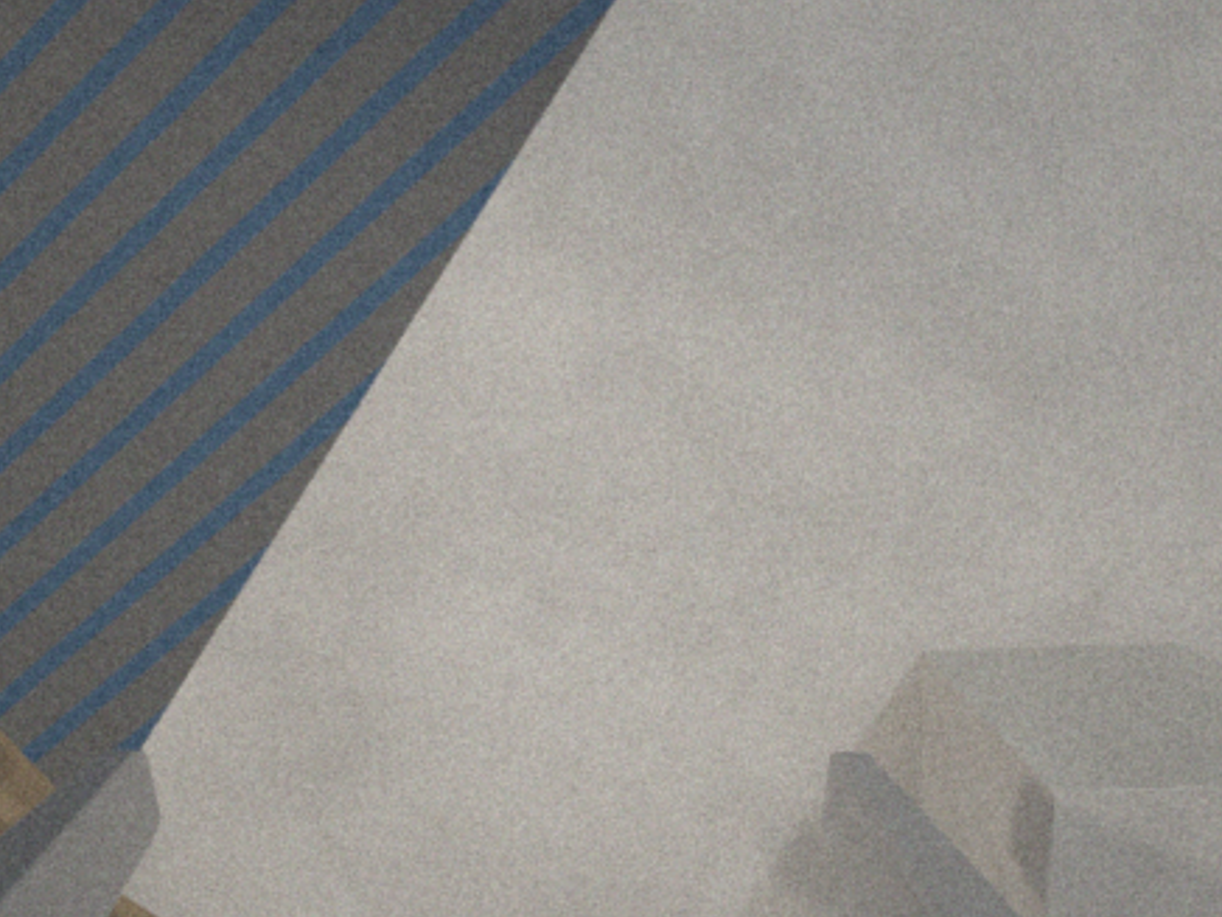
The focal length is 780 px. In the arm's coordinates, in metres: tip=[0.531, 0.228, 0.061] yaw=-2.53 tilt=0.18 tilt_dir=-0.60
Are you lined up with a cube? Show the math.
Cube: pixel (1158, 842)
Spot straight below the gripper: (539, 607)
Error right in the image ≈ 0.094 m
Error up in the image ≈ -0.014 m
Image right, in the arm's axes = (cos(yaw), sin(yaw)) = (cos(-2.53), sin(-2.53)) = (-0.819, -0.574)
Image up, in the arm's axes = (-sin(yaw), cos(yaw)) = (0.574, -0.819)
Move = error right × image right + error up × image up = 0.094 × (-0.819, -0.574) + (-0.014) × (0.574, -0.819) = (-0.085, -0.042) m
Target = tip + move = (0.531, 0.228) + (-0.085, -0.042) = (0.446, 0.186) m
Distance to move = √((-0.085)² + (-0.042)²) = 0.095 m
Lined up (within 0.02 m)? 0.095 ≥ 0.02, so no
